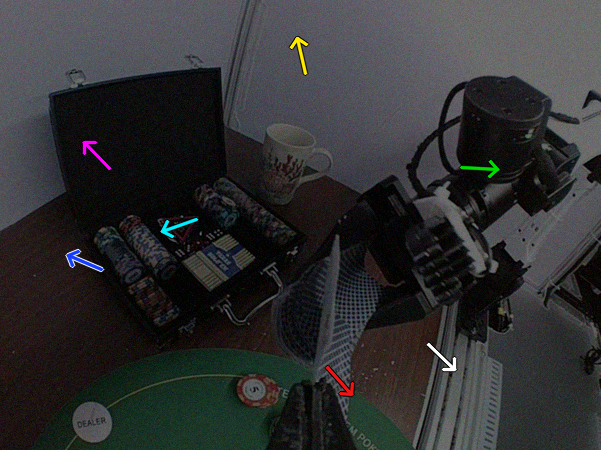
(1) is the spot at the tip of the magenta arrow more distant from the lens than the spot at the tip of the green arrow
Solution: yes
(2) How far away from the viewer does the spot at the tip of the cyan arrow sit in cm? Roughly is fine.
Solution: Somewhere near 45 centimetres.
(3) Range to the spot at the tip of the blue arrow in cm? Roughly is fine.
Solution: About 38 centimetres.
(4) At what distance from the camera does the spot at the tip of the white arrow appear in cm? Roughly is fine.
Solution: Somewhere near 44 centimetres.
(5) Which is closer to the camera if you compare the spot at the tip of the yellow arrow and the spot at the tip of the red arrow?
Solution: Should be the spot at the tip of the red arrow.
